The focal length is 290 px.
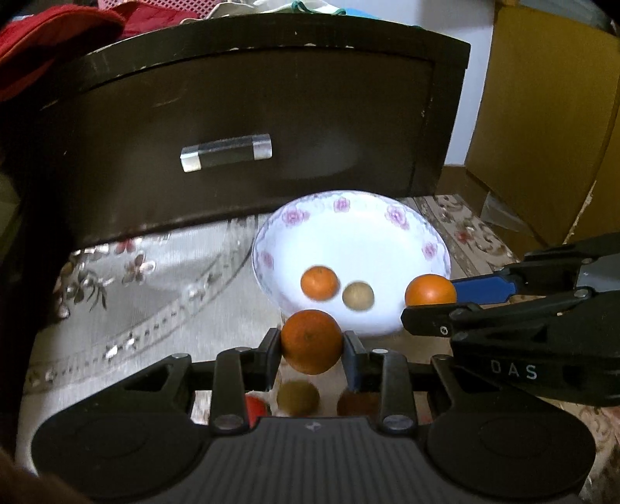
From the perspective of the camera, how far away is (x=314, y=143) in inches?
11.16

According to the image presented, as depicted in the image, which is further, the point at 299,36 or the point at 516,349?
the point at 299,36

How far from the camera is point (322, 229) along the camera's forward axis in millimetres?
304

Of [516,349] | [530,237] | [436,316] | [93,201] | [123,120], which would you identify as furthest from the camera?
[530,237]

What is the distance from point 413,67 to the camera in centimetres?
23.5

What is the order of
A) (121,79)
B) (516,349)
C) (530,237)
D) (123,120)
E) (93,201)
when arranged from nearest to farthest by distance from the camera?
(516,349), (121,79), (123,120), (93,201), (530,237)

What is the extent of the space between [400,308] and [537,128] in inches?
26.79

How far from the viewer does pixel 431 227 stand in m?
0.27

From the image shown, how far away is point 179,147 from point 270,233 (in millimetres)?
128

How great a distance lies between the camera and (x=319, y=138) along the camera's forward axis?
28.0cm

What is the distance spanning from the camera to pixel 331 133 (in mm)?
278

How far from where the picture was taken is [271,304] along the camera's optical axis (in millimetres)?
253

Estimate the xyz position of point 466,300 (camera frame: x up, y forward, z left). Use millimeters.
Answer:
(-20, 161, -96)

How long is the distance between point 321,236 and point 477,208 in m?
0.75

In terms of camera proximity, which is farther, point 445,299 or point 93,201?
point 93,201

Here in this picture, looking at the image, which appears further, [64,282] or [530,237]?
[530,237]

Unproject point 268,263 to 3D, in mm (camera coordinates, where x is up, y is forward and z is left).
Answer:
(5, 256, 39)

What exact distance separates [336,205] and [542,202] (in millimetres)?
617

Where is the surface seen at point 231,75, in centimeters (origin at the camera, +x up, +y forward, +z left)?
(17.3, 20.9, 7.2)

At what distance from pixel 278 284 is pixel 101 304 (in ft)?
0.62

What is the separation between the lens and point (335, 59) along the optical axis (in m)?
0.22

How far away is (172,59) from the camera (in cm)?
17.8

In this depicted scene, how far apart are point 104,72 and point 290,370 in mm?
308
